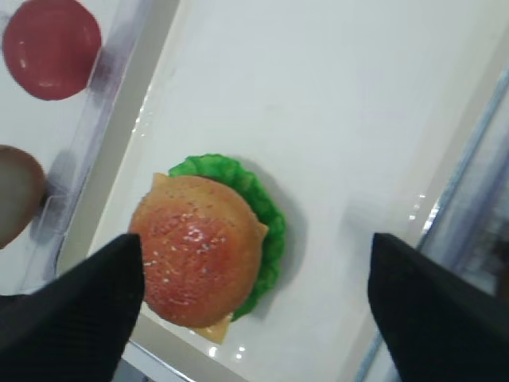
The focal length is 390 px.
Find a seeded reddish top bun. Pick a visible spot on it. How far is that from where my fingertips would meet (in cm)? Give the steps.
Where the fingertips would meet: pixel (255, 258), depth: about 12.2 cm
Seeded reddish top bun: pixel (202, 235), depth: about 22.5 cm
Forward = object depth - fingertip depth = 22.5 - 12.2 = 10.3 cm
Right of the fingertips: about -3.1 cm
Down from the fingertips: about 0.8 cm
Distance = sqrt(forward^2 + right^2 + down^2) = sqrt(10.3^2 + (-3.1)^2 + 0.8^2) = 10.8 cm
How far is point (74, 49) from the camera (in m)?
0.304
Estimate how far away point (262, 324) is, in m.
0.296
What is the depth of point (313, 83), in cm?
28.3
